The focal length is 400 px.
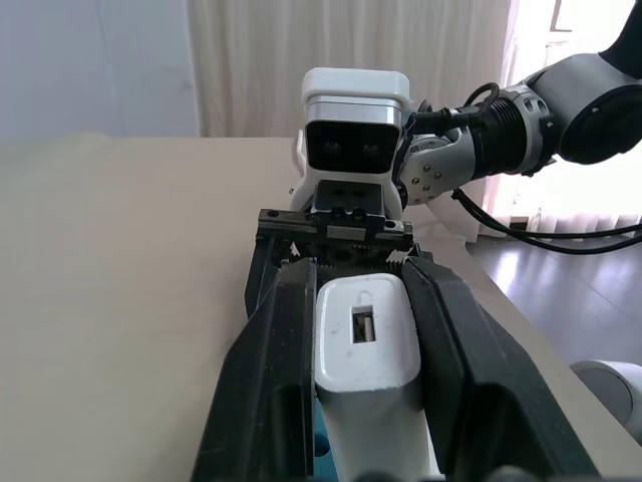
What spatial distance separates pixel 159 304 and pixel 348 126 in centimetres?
15.4

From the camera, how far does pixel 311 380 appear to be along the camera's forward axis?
6.3 cm

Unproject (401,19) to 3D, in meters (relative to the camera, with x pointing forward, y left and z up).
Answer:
(1.289, -0.267, 0.735)

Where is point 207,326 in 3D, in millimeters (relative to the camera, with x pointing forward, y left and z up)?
(217, 62, -47)

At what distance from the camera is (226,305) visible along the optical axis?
236 millimetres

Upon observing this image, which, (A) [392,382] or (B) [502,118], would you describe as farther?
(B) [502,118]

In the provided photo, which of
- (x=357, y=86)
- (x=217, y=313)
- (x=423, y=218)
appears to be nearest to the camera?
(x=357, y=86)

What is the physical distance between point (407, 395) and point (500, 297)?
20.9 centimetres

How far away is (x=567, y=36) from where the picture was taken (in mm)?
1247

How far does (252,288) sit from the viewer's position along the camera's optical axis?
0.18 meters

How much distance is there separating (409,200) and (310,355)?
24.4cm

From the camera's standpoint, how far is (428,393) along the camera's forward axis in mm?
73

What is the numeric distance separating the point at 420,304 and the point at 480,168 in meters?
0.23

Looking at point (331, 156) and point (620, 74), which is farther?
point (620, 74)

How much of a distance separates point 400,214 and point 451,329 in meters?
0.14

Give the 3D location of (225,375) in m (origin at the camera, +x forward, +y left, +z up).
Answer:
(0.063, 0.015, -0.021)

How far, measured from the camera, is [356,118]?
164 millimetres

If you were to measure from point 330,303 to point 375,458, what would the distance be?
1.29 inches

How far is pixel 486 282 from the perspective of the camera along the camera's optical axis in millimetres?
273

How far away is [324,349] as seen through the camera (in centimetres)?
7.7

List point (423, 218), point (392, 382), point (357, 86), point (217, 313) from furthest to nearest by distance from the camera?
point (423, 218) > point (217, 313) > point (357, 86) > point (392, 382)

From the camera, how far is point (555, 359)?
204 millimetres
